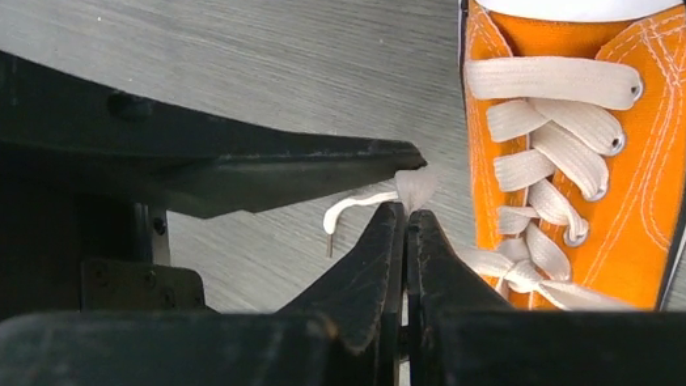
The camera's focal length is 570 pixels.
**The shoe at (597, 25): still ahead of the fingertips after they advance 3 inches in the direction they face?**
nope

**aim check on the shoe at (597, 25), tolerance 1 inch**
nope

